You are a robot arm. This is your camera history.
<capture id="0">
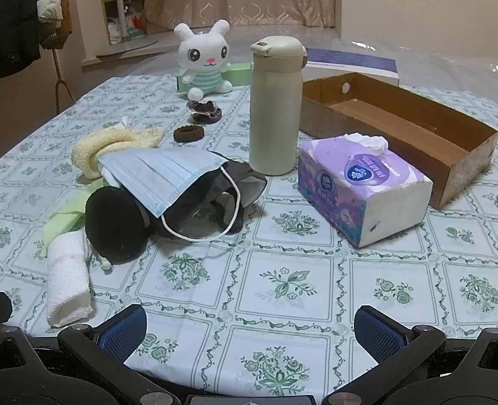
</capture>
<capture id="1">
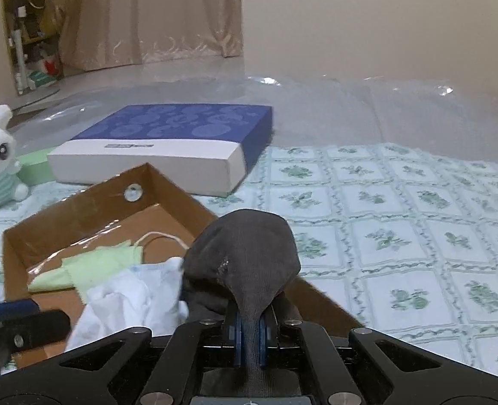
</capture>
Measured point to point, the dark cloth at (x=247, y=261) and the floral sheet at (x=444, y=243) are 29.8 cm apart.
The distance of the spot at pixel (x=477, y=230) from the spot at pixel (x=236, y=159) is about 34.5 cm.
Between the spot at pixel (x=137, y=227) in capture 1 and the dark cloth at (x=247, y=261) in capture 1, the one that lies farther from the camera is the spot at pixel (x=137, y=227) in capture 1.
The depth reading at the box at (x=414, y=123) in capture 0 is 54.7 cm.
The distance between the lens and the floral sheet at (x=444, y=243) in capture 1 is 32.6 cm.
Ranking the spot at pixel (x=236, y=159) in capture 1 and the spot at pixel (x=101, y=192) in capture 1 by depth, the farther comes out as the spot at pixel (x=236, y=159) in capture 1.
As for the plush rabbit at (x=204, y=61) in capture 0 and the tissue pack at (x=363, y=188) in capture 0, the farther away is the plush rabbit.
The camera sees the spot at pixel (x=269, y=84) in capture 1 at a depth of 99.3 cm.
